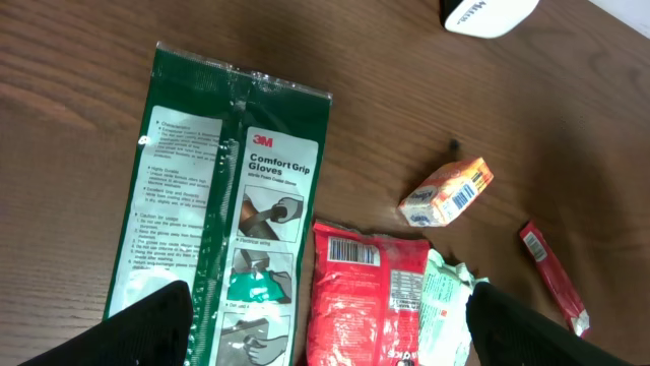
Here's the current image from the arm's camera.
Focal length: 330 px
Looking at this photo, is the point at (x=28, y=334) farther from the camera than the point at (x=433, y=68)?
no
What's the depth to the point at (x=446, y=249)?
roughly 33.7 cm
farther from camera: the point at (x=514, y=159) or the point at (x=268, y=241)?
the point at (x=514, y=159)
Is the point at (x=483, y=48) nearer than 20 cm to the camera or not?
no
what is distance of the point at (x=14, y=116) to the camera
roughly 21.7 cm
